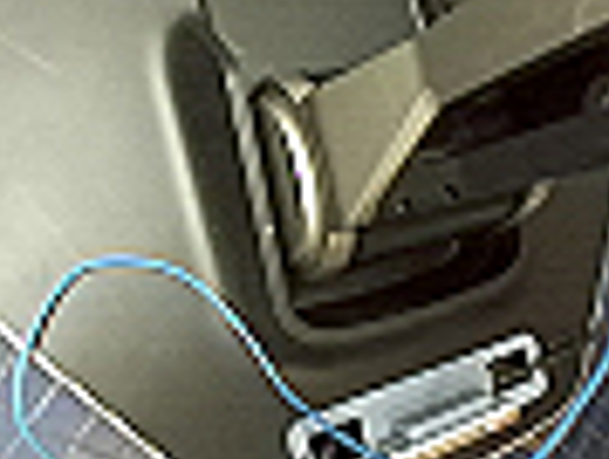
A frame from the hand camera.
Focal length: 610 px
Is the distance from the camera to point x=482, y=263 smaller than the distance from the camera to point x=23, y=188?
no
Tell me: point x=379, y=393 or point x=30, y=133, which is nearer the camera? Tell me briefly.
It looks like point x=30, y=133 is nearer.
Point x=550, y=332 is less than 0.3 m from camera, true?
no
What's the straight distance from point x=482, y=263 over to point x=23, y=188? Tell me briefly.
It comes to 0.33 m.
So how far away from us is point x=195, y=325 in this picture? Tell me briefly.
It's roughly 0.39 m from the lens.
Please tell me the depth of point x=229, y=325 as seen from the camera. Tell me briefly.
Maybe 0.40 m.
